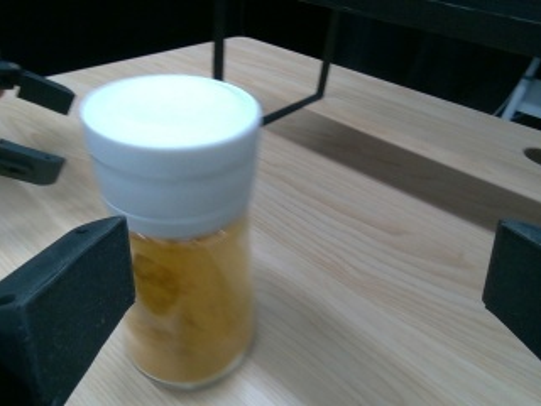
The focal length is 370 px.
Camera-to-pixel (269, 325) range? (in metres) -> 0.151 m.
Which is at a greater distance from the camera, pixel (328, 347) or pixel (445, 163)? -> Pixel (445, 163).
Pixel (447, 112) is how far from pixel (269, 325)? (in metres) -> 0.299 m.
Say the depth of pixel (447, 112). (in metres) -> 0.353 m.
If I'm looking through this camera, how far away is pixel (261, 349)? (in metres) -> 0.142 m.
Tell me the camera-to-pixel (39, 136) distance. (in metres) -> 0.246 m.
